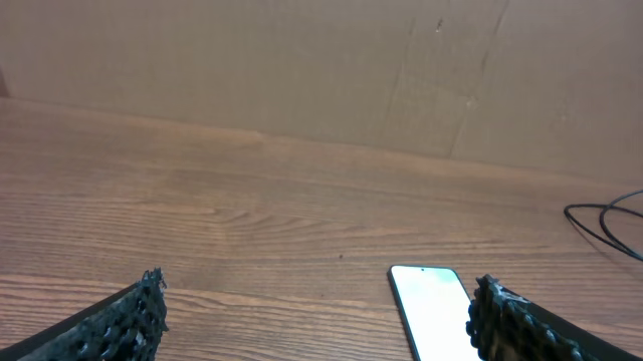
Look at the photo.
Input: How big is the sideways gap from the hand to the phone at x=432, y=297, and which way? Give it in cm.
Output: Close to 10.7 centimeters to the right.
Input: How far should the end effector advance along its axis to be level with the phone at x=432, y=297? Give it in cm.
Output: Close to 16.3 centimeters.
